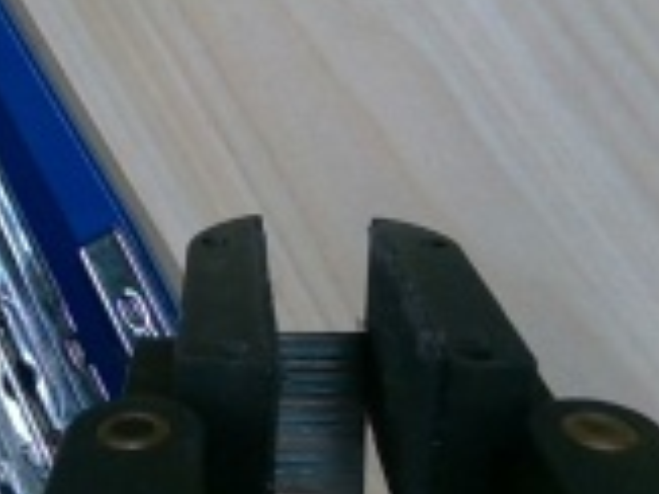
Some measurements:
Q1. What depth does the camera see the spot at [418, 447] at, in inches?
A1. ~3.1 inches

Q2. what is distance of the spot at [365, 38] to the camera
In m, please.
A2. ~0.190 meters

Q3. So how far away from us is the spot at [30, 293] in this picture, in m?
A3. ~0.163 meters

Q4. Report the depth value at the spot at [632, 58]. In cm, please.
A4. ~19.0 centimeters

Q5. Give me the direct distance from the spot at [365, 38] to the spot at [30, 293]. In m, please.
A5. ~0.088 meters

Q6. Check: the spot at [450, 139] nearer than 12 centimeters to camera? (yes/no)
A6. no

